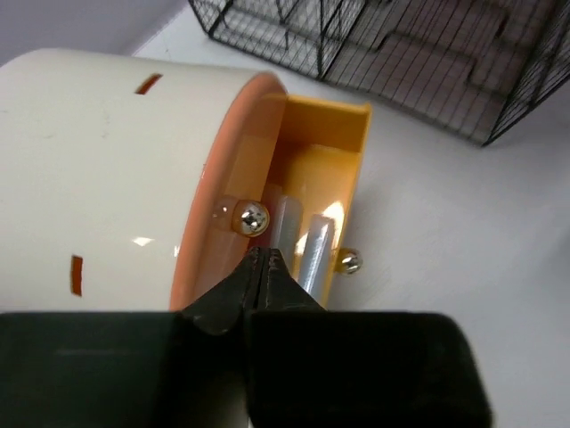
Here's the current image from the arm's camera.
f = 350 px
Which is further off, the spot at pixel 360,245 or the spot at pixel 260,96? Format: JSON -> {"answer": "spot at pixel 360,245"}
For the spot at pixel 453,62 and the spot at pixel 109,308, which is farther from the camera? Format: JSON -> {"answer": "spot at pixel 453,62"}
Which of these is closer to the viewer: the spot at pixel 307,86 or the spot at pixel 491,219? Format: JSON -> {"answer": "spot at pixel 491,219"}
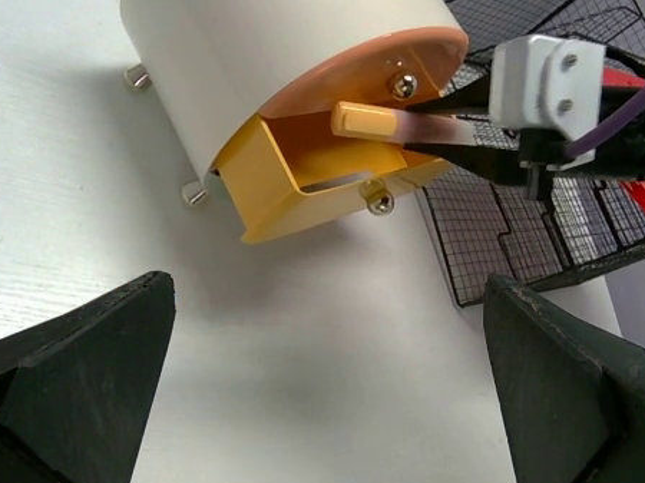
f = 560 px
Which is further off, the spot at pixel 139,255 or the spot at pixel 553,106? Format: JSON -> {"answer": "spot at pixel 139,255"}
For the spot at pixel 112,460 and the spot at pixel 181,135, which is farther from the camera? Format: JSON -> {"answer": "spot at pixel 181,135"}
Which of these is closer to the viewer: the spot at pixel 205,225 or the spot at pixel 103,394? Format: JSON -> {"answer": "spot at pixel 103,394"}
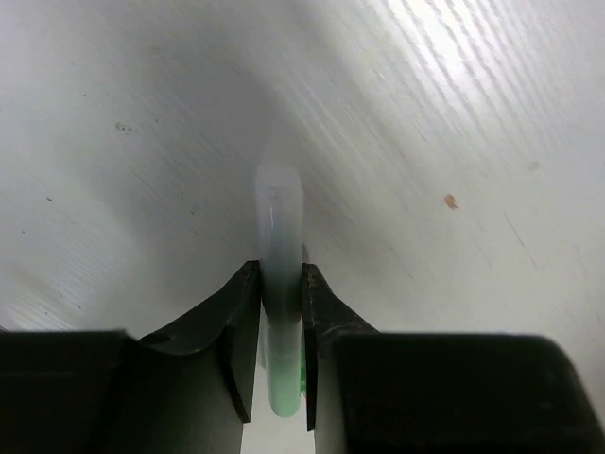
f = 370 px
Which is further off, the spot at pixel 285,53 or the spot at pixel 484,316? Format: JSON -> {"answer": "spot at pixel 484,316"}
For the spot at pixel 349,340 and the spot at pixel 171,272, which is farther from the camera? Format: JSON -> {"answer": "spot at pixel 171,272"}
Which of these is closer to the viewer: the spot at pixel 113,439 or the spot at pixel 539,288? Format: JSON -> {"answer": "spot at pixel 113,439"}
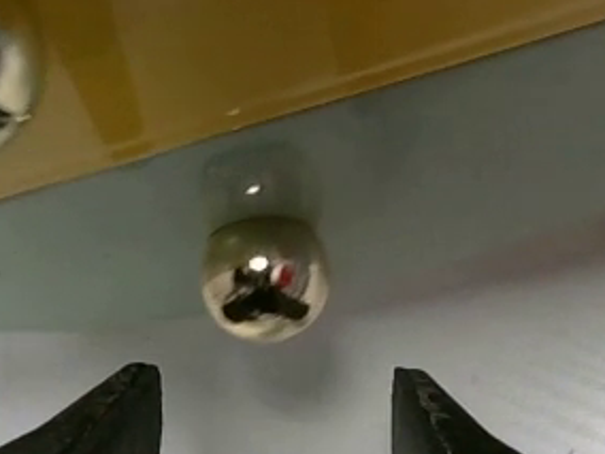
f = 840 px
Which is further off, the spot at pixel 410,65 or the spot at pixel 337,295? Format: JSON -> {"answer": "spot at pixel 337,295"}
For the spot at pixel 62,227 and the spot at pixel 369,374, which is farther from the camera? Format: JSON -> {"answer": "spot at pixel 369,374"}
